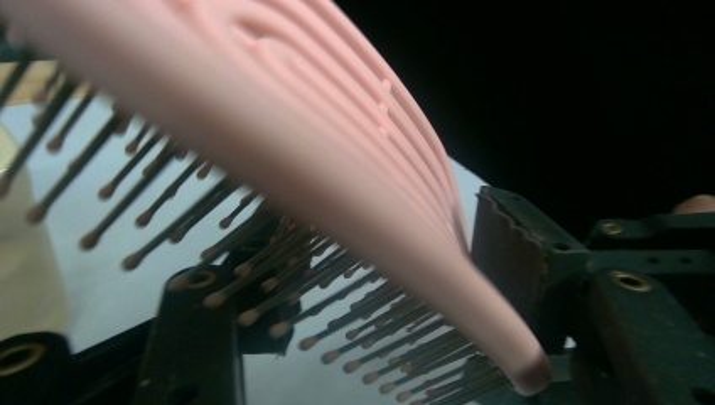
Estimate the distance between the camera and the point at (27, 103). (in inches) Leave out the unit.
11.2
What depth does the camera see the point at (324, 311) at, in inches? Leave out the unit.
9.6
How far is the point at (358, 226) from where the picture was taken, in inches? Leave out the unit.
2.0
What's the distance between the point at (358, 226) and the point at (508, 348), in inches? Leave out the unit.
1.6
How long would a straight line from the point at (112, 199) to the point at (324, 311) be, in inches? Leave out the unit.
6.5
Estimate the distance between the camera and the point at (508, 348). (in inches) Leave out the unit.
2.6
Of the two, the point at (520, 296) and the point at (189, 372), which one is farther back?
point at (520, 296)
